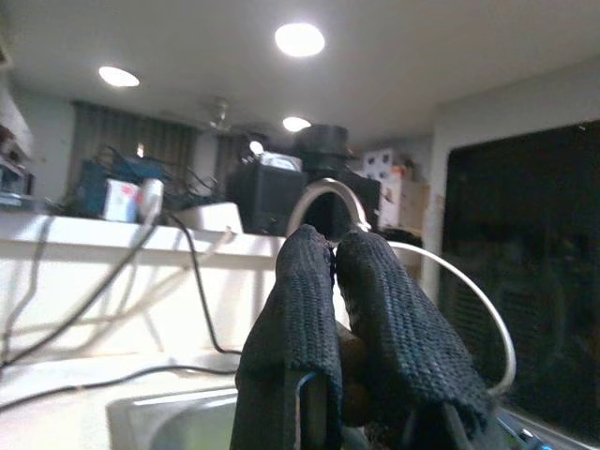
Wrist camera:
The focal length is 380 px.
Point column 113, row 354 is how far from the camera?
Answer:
roughly 0.573 m
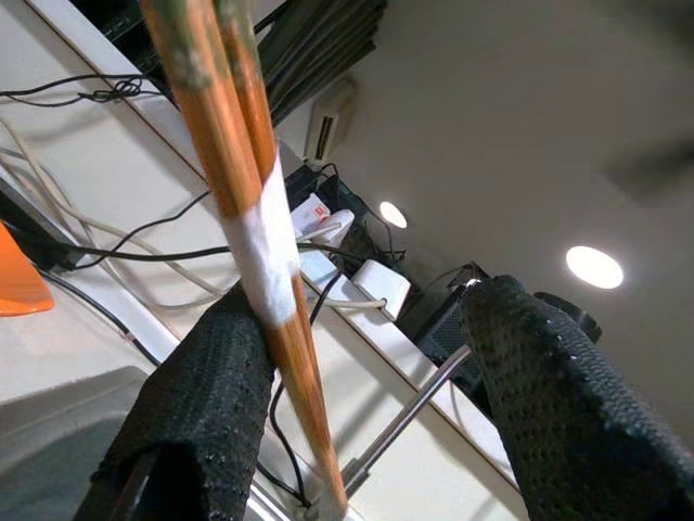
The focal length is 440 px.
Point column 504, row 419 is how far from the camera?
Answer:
roughly 0.081 m
